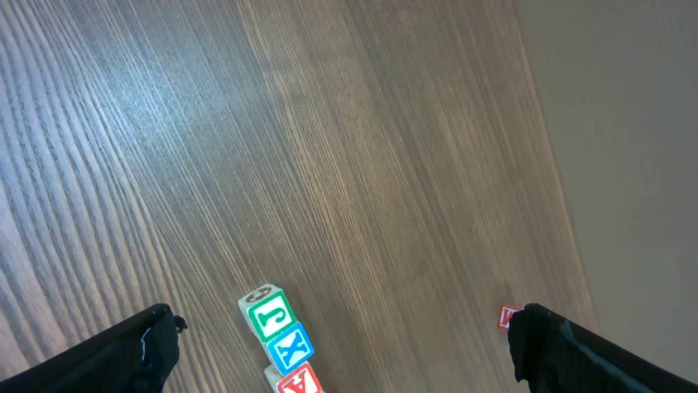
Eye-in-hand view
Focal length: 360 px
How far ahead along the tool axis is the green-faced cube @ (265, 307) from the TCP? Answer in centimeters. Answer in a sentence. In the gripper's forward direction, the gap from the tips to the green-faced cube @ (265, 307) measures 12.5 centimeters.
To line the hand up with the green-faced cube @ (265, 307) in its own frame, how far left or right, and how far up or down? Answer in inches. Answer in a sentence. The sideways and vertical offset from the gripper's axis to the green-faced cube @ (265, 307) is 2.4 inches left and 4.4 inches down.
